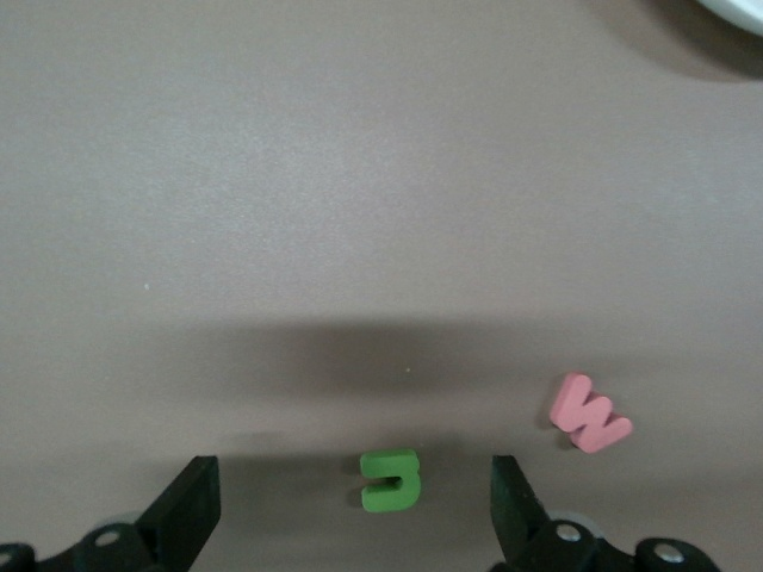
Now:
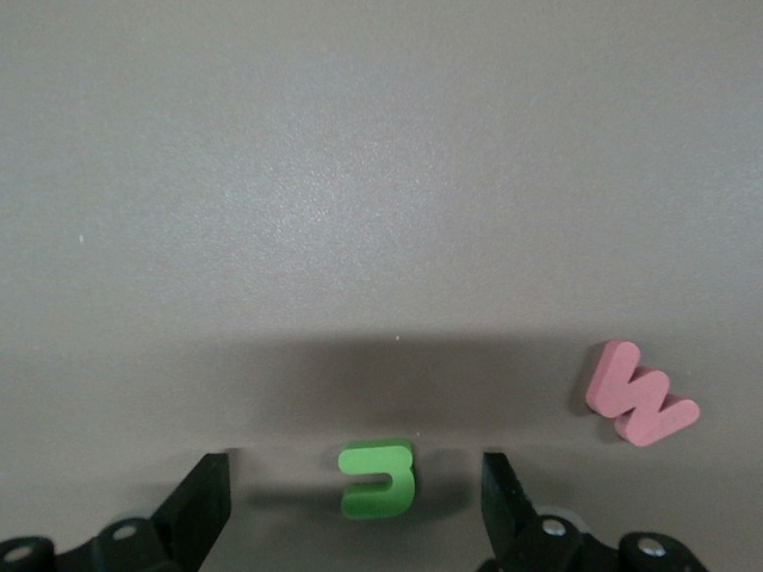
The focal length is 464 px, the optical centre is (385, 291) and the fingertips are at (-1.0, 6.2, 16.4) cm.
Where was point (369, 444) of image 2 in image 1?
[384, 453]
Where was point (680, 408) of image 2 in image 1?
[618, 424]
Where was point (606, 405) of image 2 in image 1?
[565, 422]
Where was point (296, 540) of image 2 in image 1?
[303, 528]
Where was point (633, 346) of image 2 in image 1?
[587, 378]
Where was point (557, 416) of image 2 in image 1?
[527, 429]
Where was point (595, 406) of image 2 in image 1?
[557, 423]
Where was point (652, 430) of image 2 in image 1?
[598, 441]
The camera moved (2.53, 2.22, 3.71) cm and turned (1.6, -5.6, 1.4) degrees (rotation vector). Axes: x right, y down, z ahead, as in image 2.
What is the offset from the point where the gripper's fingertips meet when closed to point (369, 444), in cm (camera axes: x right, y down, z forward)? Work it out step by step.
Match in image 1: (384, 453)
Lens distortion: small
With the camera's turn undone = (384, 453) rotated by (-1.6, 5.6, -1.4) degrees = (434, 468)
Disparity in x = 434 - 369 = 65 px
Pixels from centre = 434 - 385 = 49 px
Depth = (focal length * move right - pixels from centre * move ahead) / disparity = (464 * 2.53 - 49 * 3.71) / 65 = (1173.92 - 181.79) / 65 = 992.13 / 65 = 15.3 cm
Right of the camera = (x - centre x) * depth / focal length = (369 - 385) * 15.3 / 464 = -0.5 cm
Down from the camera = (y - centre y) * depth / focal length = (444 - 291) * 15.3 / 464 = 5.0 cm
Offset = (right, down, depth) - fingertips = (-0.5, 5.0, 15.3) - (-1.0, 6.2, 16.4) = (0.5, -1.2, -1.1) cm
Between the fingers? maybe
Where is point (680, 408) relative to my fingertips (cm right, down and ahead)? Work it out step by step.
Match in image 1: (618, 424)
Lens distortion: small
With the camera's turn undone = (618, 424) rotated by (-1.6, 5.6, -1.4) degrees = (684, 440)
Disparity in y = 440 - 408 = 32 px
Pixels from centre = 440 - 291 = 149 px
Depth = (focal length * move down - pixels from centre * move ahead) / disparity = (464 * 2.22 - 149 * 3.71) / 32 = (1030.08 - 552.79) / 32 = 477.29 / 32 = 14.9 cm
Right of the camera = (x - centre x) * depth / focal length = (680 - 385) * 14.9 / 464 = 9.5 cm
Down from the camera = (y - centre y) * depth / focal length = (408 - 291) * 14.9 / 464 = 3.8 cm
Offset = (right, down, depth) - fingertips = (9.5, 3.8, 14.9) - (-1.0, 6.2, 16.4) = (10.5, -2.4, -1.5) cm
Between the fingers? no
